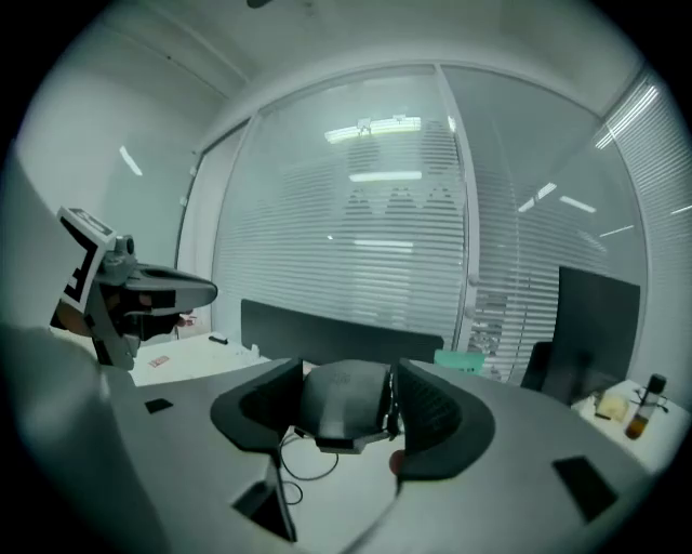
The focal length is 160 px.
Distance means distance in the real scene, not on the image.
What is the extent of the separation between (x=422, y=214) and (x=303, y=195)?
0.495 metres

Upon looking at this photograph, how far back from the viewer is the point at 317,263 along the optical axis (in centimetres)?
61.7

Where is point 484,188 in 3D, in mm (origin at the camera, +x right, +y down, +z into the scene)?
(465, -302, 420)

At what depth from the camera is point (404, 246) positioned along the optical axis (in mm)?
515

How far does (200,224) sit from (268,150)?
2.998 ft

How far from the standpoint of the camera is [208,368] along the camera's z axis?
0.463 meters

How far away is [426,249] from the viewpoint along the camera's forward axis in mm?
492

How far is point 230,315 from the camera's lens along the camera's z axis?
0.791 metres

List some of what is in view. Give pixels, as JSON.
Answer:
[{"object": "mouse", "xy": [344, 403]}]

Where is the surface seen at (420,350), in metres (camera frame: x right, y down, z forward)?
(0.208, 0.211, 0.430)

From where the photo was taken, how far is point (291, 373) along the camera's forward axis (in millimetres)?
85

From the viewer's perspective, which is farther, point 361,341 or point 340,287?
point 340,287

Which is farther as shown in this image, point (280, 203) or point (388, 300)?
point (280, 203)

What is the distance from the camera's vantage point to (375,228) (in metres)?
0.550

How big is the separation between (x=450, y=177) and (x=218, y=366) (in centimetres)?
110.8

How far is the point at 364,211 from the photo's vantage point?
0.564 metres

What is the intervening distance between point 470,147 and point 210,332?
163.7 cm

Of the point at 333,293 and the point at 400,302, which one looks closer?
the point at 400,302
